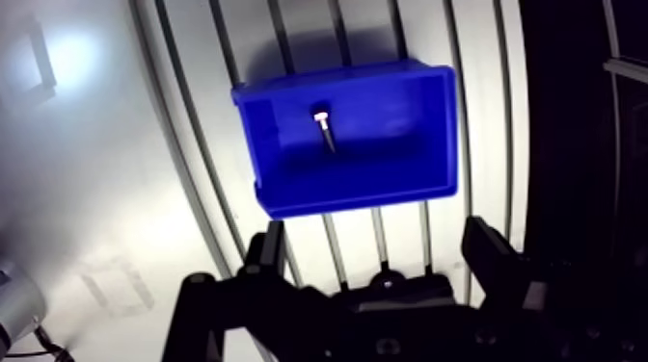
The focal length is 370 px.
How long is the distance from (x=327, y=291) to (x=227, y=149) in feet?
0.66

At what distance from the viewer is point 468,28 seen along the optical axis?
289 millimetres

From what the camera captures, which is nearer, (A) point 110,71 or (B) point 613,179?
(A) point 110,71

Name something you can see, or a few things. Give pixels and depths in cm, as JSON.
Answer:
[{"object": "bolt", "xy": [324, 126], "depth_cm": 32.2}, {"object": "bin", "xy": [440, 125], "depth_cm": 27.8}]

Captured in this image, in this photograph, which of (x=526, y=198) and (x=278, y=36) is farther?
(x=526, y=198)

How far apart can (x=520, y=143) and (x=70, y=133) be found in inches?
18.45

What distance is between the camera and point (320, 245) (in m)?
0.39

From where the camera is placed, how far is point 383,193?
0.29 m

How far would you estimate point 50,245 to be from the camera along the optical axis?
0.40m

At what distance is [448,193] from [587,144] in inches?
59.32

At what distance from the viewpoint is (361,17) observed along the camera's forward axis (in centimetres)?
29.1

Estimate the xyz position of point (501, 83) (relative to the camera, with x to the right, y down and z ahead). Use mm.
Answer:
(183, -97, 310)

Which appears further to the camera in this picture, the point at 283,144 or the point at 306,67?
the point at 283,144

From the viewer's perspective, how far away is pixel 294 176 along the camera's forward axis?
33.5 centimetres

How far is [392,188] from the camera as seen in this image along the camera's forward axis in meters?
0.29

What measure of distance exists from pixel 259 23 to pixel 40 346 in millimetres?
653

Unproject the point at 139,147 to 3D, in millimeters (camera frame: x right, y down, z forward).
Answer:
(-168, -36, 335)

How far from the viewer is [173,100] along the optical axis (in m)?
0.33
